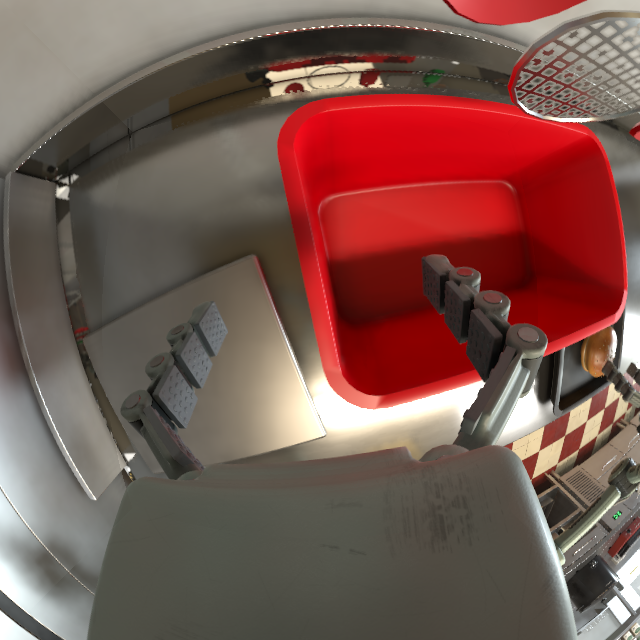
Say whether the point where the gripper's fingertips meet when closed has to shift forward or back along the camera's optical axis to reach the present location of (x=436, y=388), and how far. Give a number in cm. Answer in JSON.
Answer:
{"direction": "forward", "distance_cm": 3.1}

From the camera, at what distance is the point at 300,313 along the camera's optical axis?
1.116 ft

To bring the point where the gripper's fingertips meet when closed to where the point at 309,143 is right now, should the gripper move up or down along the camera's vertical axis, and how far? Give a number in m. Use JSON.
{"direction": "up", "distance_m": 0.117}

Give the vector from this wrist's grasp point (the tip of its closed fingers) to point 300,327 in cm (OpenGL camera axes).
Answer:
(-2.3, -2.2, -19.4)

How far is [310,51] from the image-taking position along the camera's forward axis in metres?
0.227

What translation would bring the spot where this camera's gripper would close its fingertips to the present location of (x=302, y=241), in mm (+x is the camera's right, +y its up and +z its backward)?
(-9, 34, -12)

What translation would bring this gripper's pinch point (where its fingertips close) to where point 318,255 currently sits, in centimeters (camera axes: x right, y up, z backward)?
(0.0, 2.9, -2.7)

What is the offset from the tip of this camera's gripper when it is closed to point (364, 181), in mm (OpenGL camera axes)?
(52, 146, -140)

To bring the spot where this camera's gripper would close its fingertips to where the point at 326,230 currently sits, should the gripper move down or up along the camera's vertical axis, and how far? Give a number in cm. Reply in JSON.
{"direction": "up", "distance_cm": 9.4}

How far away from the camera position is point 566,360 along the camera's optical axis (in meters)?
0.366

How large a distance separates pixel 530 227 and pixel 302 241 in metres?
0.361

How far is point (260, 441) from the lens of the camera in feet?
1.166

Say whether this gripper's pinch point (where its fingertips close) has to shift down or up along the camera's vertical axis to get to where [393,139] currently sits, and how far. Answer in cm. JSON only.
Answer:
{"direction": "up", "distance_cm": 14.0}

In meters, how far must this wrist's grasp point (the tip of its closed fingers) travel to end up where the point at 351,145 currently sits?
0.145

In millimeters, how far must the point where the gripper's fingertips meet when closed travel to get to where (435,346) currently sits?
138

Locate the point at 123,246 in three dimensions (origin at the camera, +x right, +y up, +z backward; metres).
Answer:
(-0.279, 0.104, -0.316)

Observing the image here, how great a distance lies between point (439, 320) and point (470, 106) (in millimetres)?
220

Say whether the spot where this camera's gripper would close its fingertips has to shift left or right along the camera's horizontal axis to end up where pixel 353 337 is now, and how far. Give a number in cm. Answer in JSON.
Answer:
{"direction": "right", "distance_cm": 3.6}

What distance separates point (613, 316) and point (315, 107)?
1.142ft

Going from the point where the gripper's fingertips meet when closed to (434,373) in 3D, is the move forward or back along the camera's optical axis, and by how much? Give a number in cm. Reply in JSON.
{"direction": "forward", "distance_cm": 4.1}
